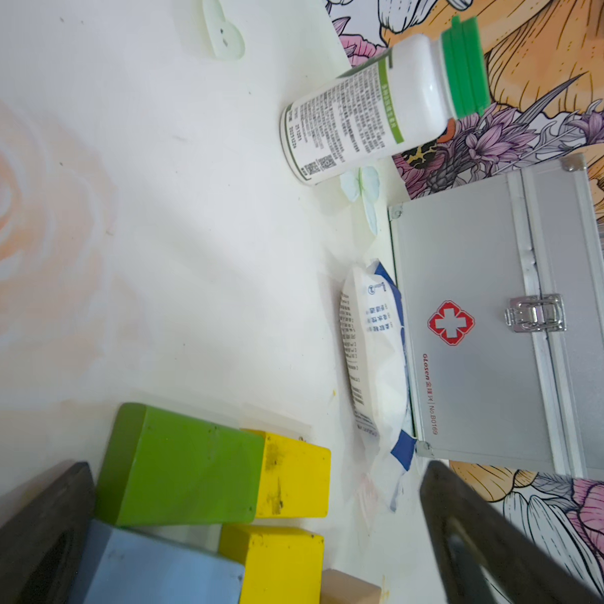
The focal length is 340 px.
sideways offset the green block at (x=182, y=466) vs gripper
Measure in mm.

Measured left/right from the fingertips, the green block at (x=182, y=466) sits 25 millimetres left.

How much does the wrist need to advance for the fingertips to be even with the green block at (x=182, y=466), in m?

The forward distance from the fingertips along the gripper's pointing direction to the green block at (x=182, y=466) is 0.010 metres.

